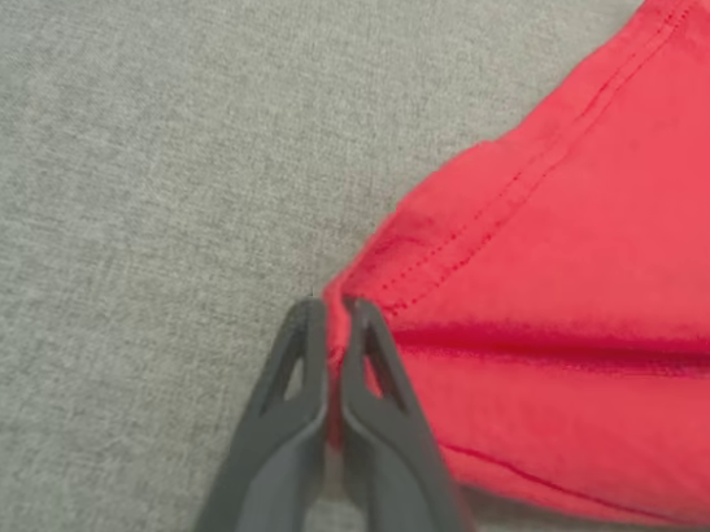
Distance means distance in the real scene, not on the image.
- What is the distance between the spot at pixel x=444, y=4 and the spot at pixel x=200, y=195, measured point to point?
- 5.6 inches.
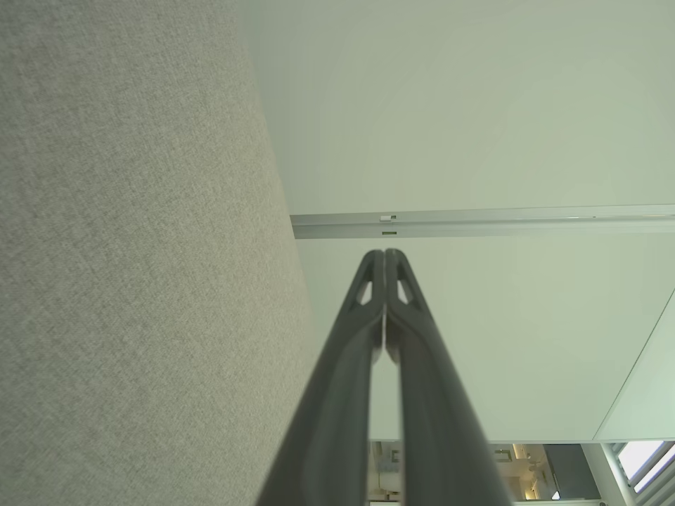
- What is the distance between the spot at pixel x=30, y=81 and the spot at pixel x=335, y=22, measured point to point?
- 21.6 inches.
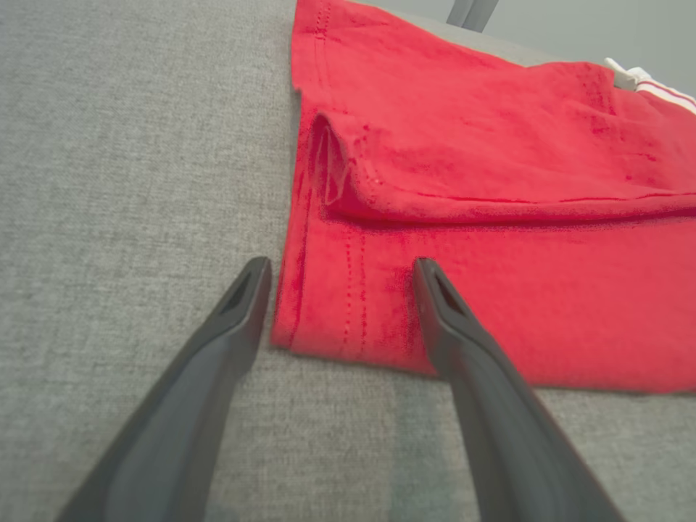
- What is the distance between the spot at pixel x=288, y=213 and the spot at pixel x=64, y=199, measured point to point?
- 2.7 inches.
